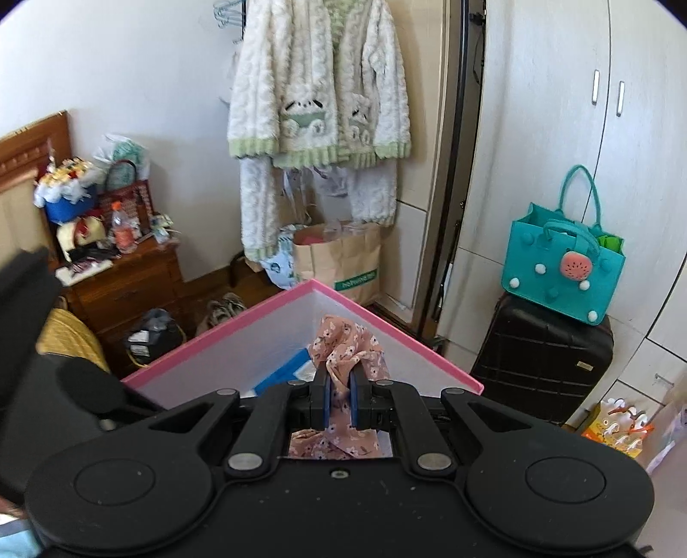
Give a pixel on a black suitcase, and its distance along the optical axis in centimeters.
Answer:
[541, 365], 69.0 centimeters

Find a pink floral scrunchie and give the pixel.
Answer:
[344,350]

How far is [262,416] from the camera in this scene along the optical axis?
0.075m

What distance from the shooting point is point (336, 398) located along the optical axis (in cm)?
12.2

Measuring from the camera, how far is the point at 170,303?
3.433 ft

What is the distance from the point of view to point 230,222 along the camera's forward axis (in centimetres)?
145.6

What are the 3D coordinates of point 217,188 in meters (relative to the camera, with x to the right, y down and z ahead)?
(-0.549, -0.499, 1.328)

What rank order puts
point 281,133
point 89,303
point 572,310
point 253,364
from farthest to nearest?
point 89,303, point 281,133, point 572,310, point 253,364

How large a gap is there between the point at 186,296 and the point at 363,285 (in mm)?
656

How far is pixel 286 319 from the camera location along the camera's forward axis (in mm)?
333

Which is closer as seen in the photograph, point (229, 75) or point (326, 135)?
point (326, 135)

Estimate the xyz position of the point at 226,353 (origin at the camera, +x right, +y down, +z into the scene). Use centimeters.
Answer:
(-10.6, 5.3, 28.9)

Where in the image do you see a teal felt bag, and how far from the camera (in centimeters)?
[563,266], 58.8 centimeters

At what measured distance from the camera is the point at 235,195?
55.26 inches

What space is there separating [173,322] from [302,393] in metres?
0.970

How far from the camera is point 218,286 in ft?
5.093

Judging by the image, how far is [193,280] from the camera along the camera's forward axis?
146.0cm

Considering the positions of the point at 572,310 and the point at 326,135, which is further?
the point at 326,135

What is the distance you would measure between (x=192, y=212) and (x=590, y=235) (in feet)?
4.738
